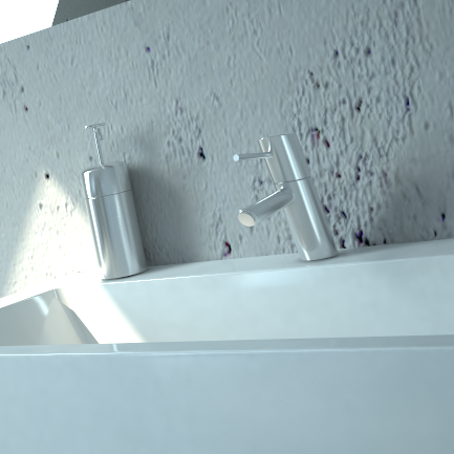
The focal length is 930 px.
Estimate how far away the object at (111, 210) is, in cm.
117.7
